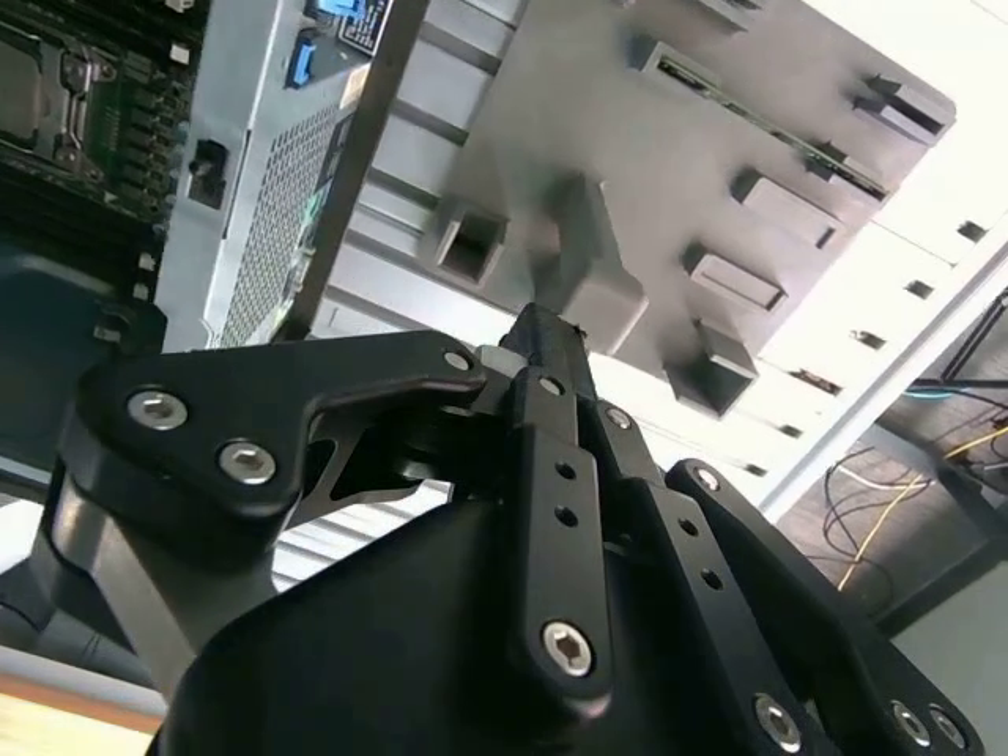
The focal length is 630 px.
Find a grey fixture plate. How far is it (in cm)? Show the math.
Position in the image: (569, 111)
Endpoints: (495, 79), (844, 247)
Apparent size = √((844 - 495)² + (247 - 79)²) = 387 px
Physical size ≈ 21.4 cm
Depth = focal length · physical size / apparent size = 630 · 21.4 / 387 = 34.8 cm
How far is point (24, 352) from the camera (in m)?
0.303
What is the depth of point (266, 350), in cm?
9.4
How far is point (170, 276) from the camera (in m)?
0.199
